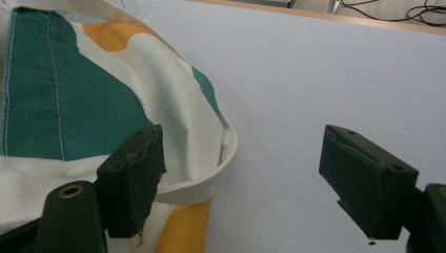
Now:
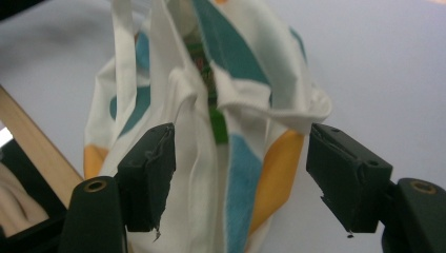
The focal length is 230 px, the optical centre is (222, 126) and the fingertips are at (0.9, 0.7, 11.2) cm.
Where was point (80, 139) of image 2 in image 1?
out of view
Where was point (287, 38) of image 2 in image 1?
[181, 82]
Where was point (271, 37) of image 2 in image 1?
[165, 83]
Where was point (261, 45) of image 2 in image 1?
[158, 92]
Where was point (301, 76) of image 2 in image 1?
[192, 126]
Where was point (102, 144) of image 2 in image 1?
out of view
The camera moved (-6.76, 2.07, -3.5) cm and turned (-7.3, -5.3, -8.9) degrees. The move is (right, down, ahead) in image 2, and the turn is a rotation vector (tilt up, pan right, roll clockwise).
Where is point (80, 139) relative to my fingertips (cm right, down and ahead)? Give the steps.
Match in image 1: out of view, so can't triangulate
Depth by eye ≈ 27.7 cm
Right of the camera ≈ -17.3 cm
Down from the camera ≈ 1.6 cm
From the fingertips = (right, down, depth) - fingertips = (-17.3, 1.6, 27.7) - (0.9, 0.7, 11.2) = (-18.2, 0.9, 16.5) cm
Between the fingers? no
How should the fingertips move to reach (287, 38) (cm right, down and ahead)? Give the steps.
Match in image 1: (181, 82)
Lens distortion: small
Corrected for the turn = (181, 82) rotated by (7.3, 5.3, 8.9) degrees = (211, 47)
Parallax in x = 211 - 287 = -76 px
Pixels from centre = 211 - 222 = -11 px
Depth = (focal length · move right - pixels from centre · move ahead) / parallax = (230 · (-6.76) - (-11) · (-3.5)) / (-76) = (-1554.8 - 38.5) / (-76) = -1593.3 / (-76) = 21.0 cm
Right of the camera = (x - centre x) · depth / focal length = (287 - 222) · 21.0 / 230 = 5.9 cm
Down from the camera = (y - centre y) · depth / focal length = (38 - 126) · 21.0 / 230 = -8.0 cm
From the fingertips = (right, down, depth) - fingertips = (5.9, -8.0, 21.0) - (0.9, 0.7, 11.2) = (5.0, -8.7, 9.8) cm
Between the fingers? no
